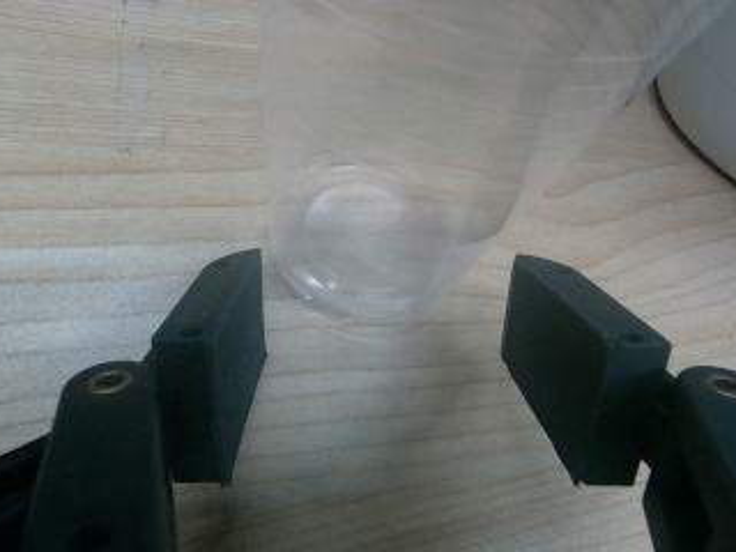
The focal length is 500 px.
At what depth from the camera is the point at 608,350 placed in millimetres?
71

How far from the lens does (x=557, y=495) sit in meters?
0.107

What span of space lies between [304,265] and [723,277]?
122mm

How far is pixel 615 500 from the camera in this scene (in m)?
0.109

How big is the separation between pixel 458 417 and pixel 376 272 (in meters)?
0.039

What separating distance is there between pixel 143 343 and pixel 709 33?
0.193 metres

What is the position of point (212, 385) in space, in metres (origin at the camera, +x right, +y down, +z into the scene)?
(-0.021, 0.015, 0.066)

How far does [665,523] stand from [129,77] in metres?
0.158

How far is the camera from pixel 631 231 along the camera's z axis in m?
0.152

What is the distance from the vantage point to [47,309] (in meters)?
0.102

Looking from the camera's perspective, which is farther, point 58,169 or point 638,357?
point 58,169

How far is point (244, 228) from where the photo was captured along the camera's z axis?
12.3cm

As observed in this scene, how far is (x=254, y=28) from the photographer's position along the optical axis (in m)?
0.163

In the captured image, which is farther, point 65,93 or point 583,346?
point 65,93

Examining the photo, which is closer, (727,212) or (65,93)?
(65,93)

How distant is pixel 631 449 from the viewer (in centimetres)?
7.5

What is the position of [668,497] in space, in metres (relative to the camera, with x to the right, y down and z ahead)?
(0.040, 0.029, 0.068)

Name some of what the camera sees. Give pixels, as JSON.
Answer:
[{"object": "cup", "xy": [403, 171]}]
